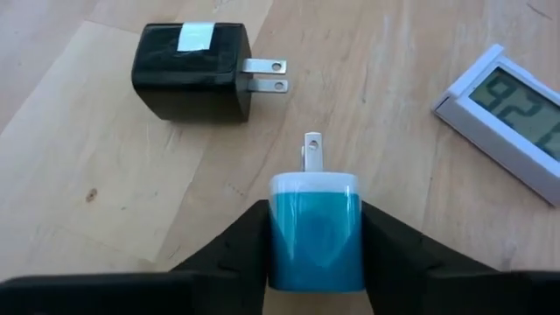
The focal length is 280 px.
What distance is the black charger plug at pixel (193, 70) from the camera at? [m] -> 0.096 m
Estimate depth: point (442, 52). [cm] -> 13.1 cm
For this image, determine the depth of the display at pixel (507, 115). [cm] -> 10.6 cm
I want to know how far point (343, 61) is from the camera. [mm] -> 131 mm
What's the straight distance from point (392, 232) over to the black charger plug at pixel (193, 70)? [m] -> 0.081 m
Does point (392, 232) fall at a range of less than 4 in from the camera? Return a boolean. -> True
